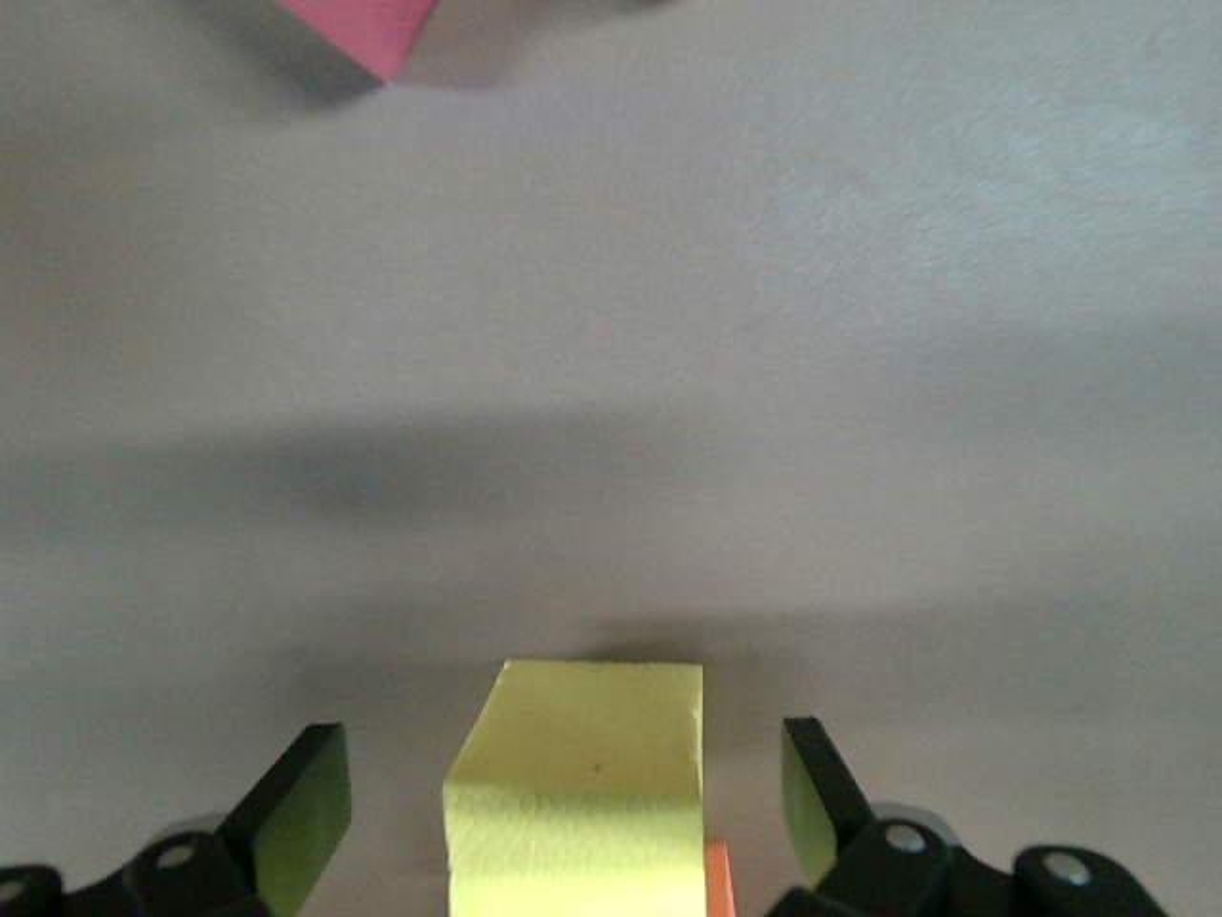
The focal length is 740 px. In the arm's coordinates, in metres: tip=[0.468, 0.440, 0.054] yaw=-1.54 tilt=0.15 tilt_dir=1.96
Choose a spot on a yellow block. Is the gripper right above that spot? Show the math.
Yellow block: at (571, 803)
Where the gripper would land: (604, 629)
Offset right in the image ≈ 0.003 m
Offset up in the image ≈ -0.011 m
Image right, in the arm's axes = (cos(yaw), sin(yaw)) = (cos(-1.54), sin(-1.54)) = (0.031, -1.000)
Image up, in the arm's axes = (-sin(yaw), cos(yaw)) = (1.000, 0.031)
Move = offset right × image right + offset up × image up = 0.003 × (0.031, -1.000) + (-0.011) × (1.000, 0.031) = (-0.011, -0.003) m
New position = tip + move = (0.468, 0.440) + (-0.011, -0.003) = (0.457, 0.437) m
Distance to move = √((-0.011)² + (-0.003)²) = 0.011 m
Lined up (within 0.02 m)? 0.011 < 0.02, so yes
